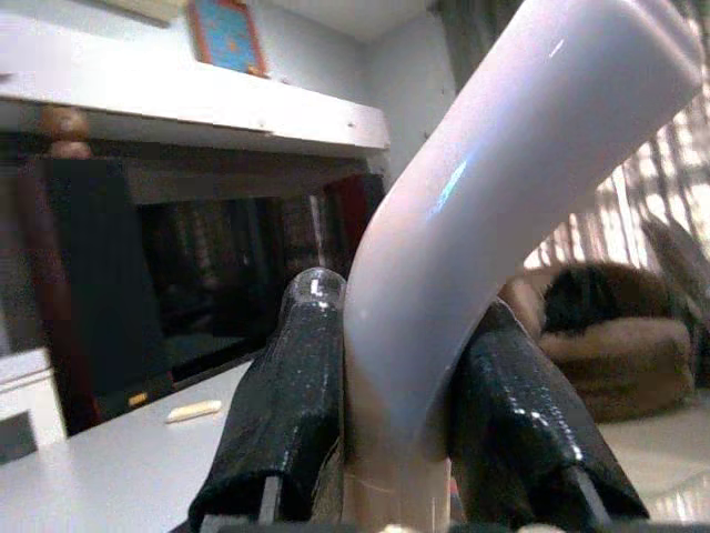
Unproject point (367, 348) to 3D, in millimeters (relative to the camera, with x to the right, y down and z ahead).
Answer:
(2, 13, 67)

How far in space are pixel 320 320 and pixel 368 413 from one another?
1.7cm

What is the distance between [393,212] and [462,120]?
0.056 ft

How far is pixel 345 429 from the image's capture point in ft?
0.235

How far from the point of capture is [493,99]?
0.207ft

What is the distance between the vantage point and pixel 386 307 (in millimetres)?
65

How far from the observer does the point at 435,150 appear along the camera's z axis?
0.225 feet

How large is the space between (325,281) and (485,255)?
41 millimetres

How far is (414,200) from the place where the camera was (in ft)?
0.215

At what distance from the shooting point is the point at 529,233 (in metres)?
0.065

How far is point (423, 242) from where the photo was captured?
0.208 ft

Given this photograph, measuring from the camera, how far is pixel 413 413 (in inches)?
2.71

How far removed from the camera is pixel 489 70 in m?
0.069

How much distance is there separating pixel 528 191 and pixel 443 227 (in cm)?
1.2

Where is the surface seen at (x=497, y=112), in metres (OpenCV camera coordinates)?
(0.020, -0.021, 0.062)

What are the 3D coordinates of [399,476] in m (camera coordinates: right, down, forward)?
(0.007, 0.035, 0.073)

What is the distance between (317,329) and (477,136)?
38mm
